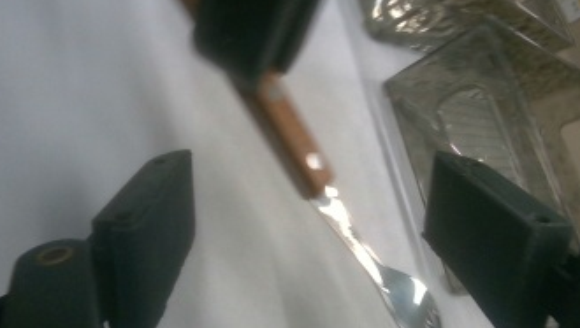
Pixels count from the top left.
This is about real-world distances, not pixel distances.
Kindly provide the distance between the spot at x=468, y=307 and the spot at x=491, y=55.
approx. 15.5 cm
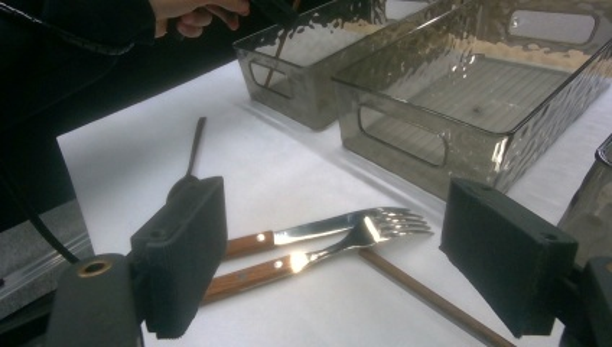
Kindly provide the distance between the spot at x=269, y=227 and the spot at x=387, y=48.
approx. 20.6 cm
